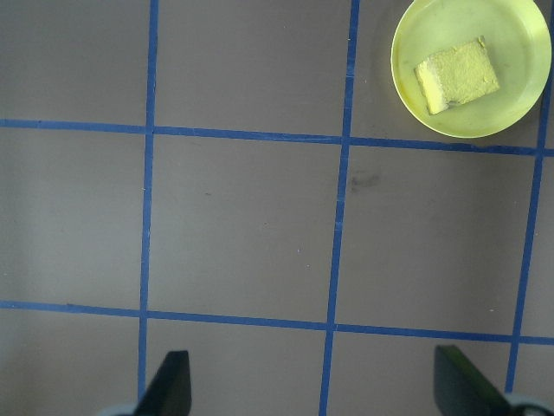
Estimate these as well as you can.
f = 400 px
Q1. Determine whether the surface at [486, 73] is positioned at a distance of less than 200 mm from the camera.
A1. no

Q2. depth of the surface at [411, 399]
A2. 524 mm

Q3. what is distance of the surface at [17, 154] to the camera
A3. 506 mm

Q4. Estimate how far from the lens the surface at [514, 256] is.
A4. 499 mm

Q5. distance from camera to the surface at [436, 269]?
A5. 504 mm

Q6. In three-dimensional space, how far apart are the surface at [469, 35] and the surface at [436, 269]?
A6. 284 mm

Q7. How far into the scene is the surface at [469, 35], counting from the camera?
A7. 470 mm

